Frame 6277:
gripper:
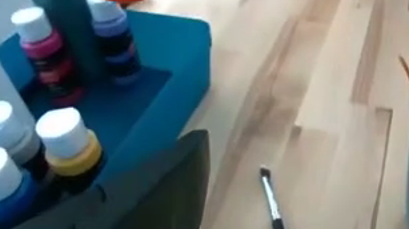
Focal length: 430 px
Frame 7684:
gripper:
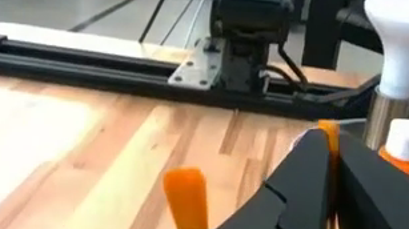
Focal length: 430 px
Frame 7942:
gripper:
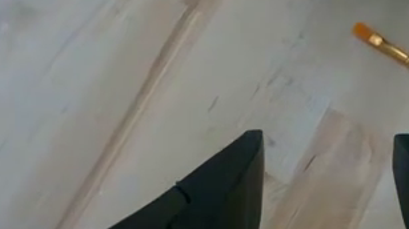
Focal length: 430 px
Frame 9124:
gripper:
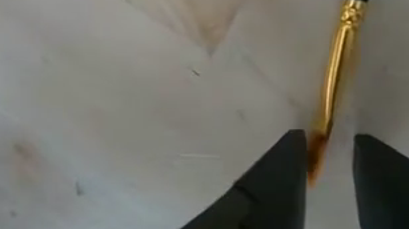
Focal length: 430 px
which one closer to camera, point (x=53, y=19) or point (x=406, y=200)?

point (x=406, y=200)

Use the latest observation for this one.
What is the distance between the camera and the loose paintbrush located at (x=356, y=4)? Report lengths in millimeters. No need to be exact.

86 mm

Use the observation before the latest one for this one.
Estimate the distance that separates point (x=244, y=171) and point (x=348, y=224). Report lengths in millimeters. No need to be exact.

167 mm

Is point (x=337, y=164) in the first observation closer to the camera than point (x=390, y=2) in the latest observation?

nope

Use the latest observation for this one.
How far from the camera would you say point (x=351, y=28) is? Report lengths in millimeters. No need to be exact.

88 mm

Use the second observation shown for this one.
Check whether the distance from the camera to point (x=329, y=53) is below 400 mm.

nope

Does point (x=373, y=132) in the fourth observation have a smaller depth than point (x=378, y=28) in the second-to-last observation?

yep

